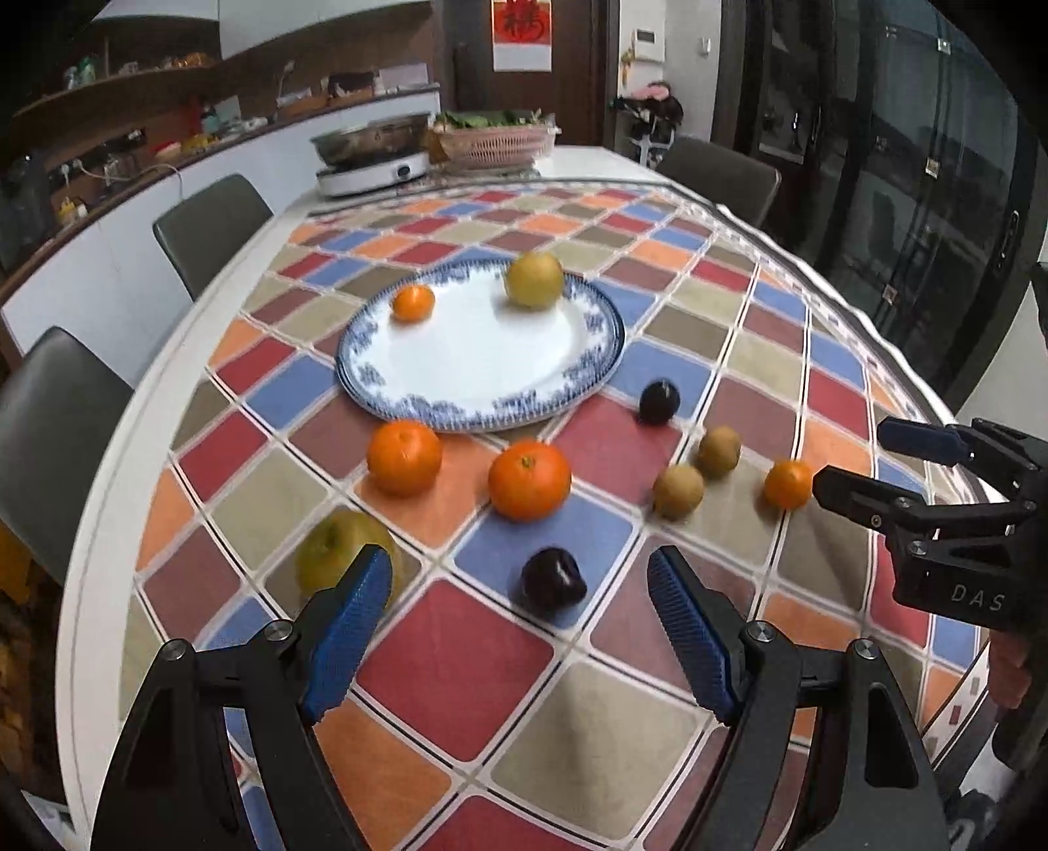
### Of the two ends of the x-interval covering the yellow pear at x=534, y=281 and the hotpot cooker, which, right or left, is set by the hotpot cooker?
left

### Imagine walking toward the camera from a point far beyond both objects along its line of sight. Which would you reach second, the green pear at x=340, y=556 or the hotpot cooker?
the green pear

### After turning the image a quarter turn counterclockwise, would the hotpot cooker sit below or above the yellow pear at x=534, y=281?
below

